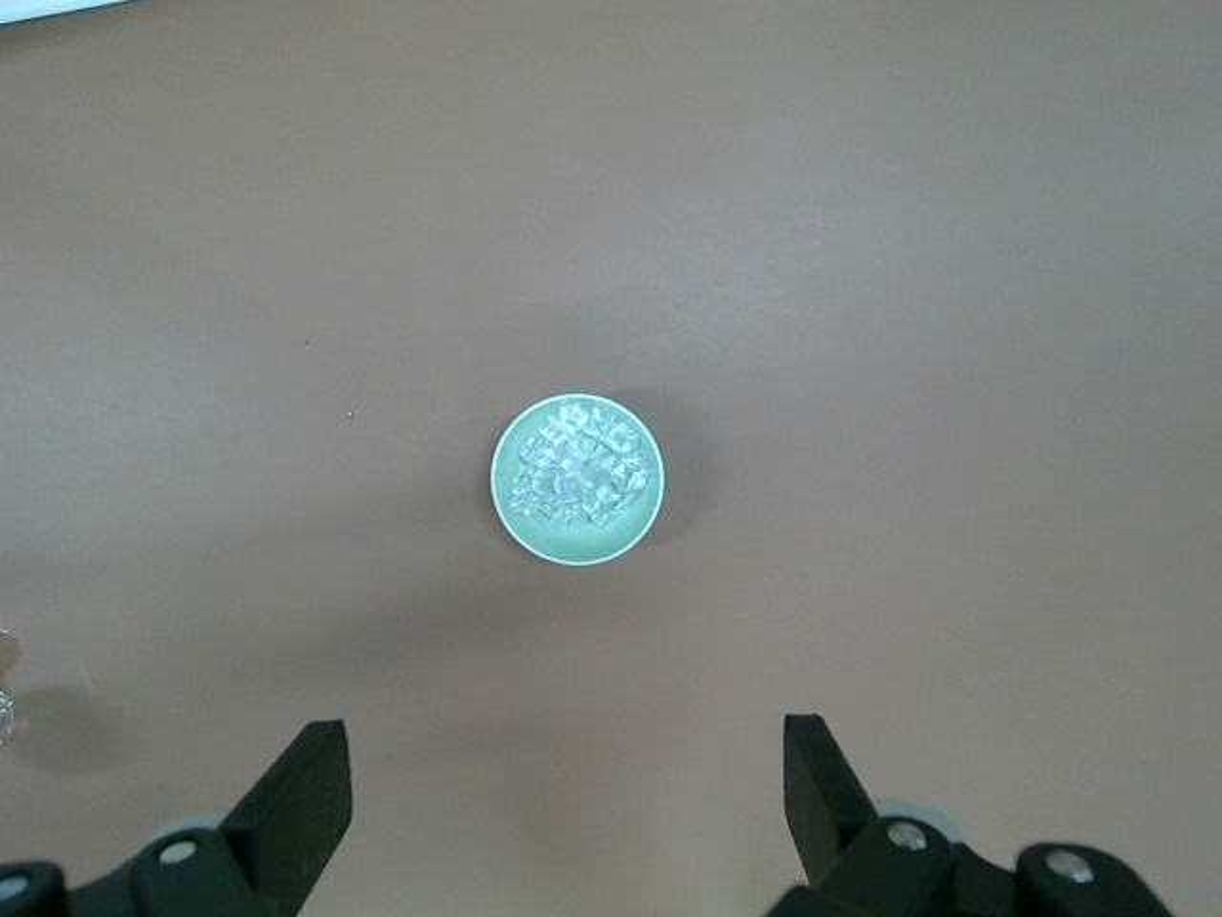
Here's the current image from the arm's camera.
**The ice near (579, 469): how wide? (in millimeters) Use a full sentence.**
Edge to edge, the ice near (579, 469) spans 102 millimeters.

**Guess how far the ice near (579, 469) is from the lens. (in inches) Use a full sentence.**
The ice near (579, 469) has a depth from the camera of 23.3 inches.

